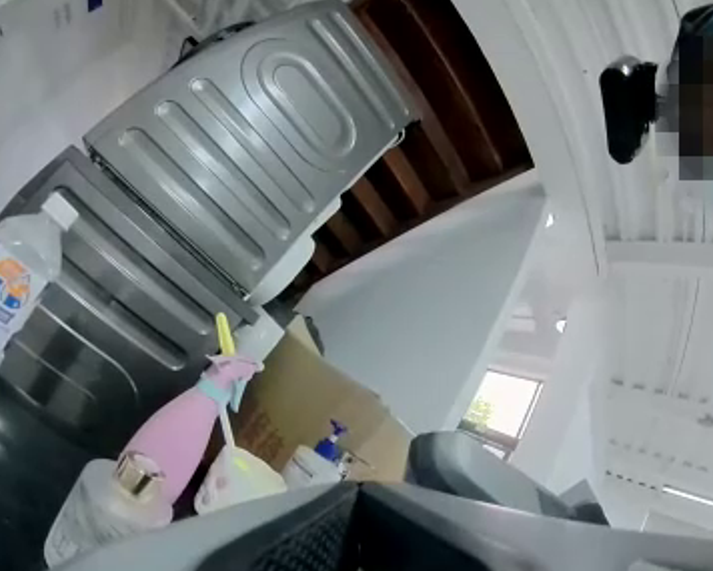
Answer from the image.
Find a ribbed grey metal panel and give the pixel. (Use 'can't see it' if it's out of view.)
(259, 149)

Of the spot at pixel (271, 201) and the spot at pixel (445, 249), which sits deeper in the scene?
That would be the spot at pixel (445, 249).

How far back from the lens is the spot at pixel (191, 127)?
The depth is 59 cm.

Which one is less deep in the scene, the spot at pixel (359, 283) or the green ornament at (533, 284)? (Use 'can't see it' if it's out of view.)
can't see it

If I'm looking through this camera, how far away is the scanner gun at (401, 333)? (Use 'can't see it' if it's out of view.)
can't see it

